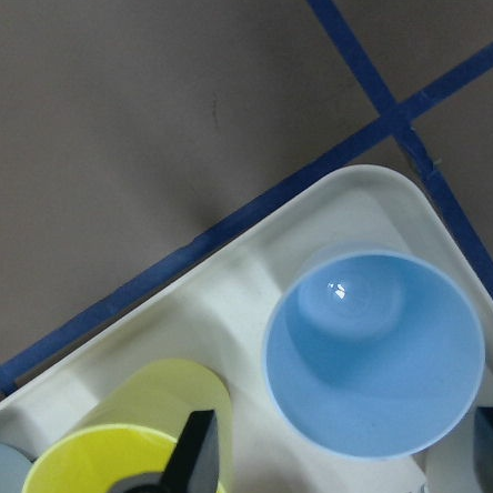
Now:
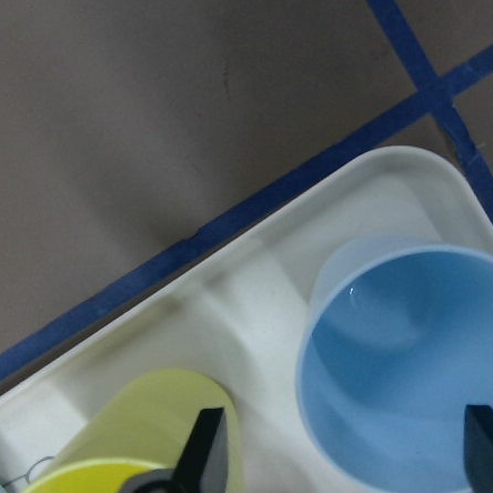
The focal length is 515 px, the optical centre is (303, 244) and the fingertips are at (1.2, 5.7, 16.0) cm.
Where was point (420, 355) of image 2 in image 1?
[382, 344]
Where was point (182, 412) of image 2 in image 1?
[180, 395]
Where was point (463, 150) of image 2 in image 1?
[422, 166]
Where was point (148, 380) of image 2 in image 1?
[152, 369]
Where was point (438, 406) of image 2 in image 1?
[395, 388]
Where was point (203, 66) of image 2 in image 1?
[194, 100]
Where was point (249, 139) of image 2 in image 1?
[235, 161]
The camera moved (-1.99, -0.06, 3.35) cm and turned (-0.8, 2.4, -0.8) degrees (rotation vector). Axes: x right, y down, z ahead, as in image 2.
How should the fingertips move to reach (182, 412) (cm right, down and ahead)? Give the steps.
Match in image 1: (180, 395)
Lens distortion: small
Without the rotation = (180, 395) rotated by (0.8, -2.4, 0.8) degrees = (155, 387)
Shift in x = 155 - 182 = -27 px
Pixels from centre = 155 - 303 = -148 px
Depth = (focal length * move right - pixels from centre * move ahead) / shift = (515 * (-1.99) - (-148) * 3.35) / (-27) = (-1024.85 - (-495.8)) / (-27) = -529.05 / (-27) = 19.6 cm
Right of the camera = (x - centre x) * depth / focal length = (182 - 303) * 19.6 / 515 = -4.6 cm
Down from the camera = (y - centre y) * depth / focal length = (412 - 244) * 19.6 / 515 = 6.4 cm
Offset = (right, down, depth) - fingertips = (-4.6, 6.4, 19.6) - (1.2, 5.7, 16.0) = (-5.8, 0.7, 3.6) cm
Between the fingers? no
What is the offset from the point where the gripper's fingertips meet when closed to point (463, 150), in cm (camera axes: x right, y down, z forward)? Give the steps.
Match in image 1: (422, 166)
Lens distortion: small
Without the rotation = (422, 166) rotated by (0.8, -2.4, 0.8) degrees = (401, 161)
Shift in x = 401 - 463 = -62 px
Pixels from centre = 401 - 303 = 98 px
Depth = (focal length * move right - pixels from centre * move ahead) / shift = (515 * (-1.99) - 98 * 3.35) / (-62) = (-1024.85 - 328.3) / (-62) = -1353.15 / (-62) = 21.8 cm
Right of the camera = (x - centre x) * depth / focal length = (463 - 303) * 21.8 / 515 = 6.8 cm
Down from the camera = (y - centre y) * depth / focal length = (150 - 244) * 21.8 / 515 = -4.0 cm
Offset = (right, down, depth) - fingertips = (6.8, -4.0, 21.8) - (1.2, 5.7, 16.0) = (5.6, -9.7, 5.8) cm
Between the fingers? no
